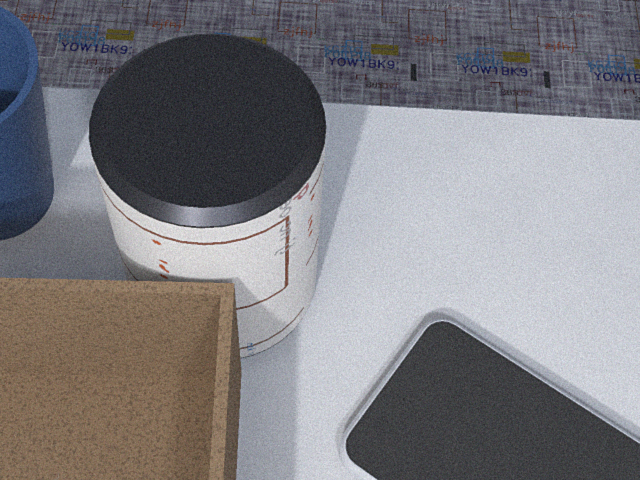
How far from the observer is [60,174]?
0.430 meters

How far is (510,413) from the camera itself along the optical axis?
0.375 m

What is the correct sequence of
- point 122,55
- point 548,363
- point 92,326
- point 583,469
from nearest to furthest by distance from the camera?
point 92,326, point 583,469, point 548,363, point 122,55

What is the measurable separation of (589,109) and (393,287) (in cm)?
92.6

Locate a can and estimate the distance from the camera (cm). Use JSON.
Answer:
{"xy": [216, 174], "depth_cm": 30.2}

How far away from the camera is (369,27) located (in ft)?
4.315

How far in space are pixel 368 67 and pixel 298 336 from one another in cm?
92.5

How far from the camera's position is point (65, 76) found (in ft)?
4.127

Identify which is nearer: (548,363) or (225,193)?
(225,193)

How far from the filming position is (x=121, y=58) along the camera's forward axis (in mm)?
1275

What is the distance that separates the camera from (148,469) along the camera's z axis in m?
0.365

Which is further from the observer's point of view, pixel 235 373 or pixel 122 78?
pixel 235 373

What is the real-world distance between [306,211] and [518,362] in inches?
4.62

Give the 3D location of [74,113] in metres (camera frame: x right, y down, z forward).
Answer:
(-0.108, -0.056, 0.445)

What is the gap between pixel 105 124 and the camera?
0.309 meters

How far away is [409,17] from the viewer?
1.326 meters

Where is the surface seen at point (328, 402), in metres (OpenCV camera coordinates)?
(0.003, 0.062, 0.384)

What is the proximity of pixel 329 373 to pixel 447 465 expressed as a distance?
58 mm
